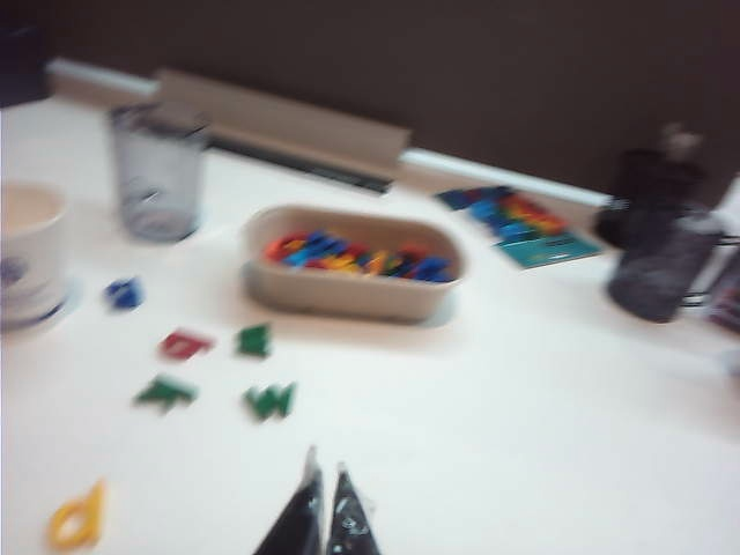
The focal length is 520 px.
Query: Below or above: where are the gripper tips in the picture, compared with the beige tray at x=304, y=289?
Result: In the picture, the gripper tips are below the beige tray at x=304, y=289.
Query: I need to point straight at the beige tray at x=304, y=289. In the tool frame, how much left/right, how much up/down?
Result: Move the gripper 5.3 cm to the left and 14.1 cm down.
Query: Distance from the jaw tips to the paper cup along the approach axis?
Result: Still 22.2 cm.
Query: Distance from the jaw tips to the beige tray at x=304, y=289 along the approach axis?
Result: Still 27.9 cm.
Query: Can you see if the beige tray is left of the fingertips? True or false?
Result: True.
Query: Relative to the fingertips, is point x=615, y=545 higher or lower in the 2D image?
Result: Point x=615, y=545 is lower in the 2D image.
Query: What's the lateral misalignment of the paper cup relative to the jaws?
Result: About 20.8 cm to the left, I think.
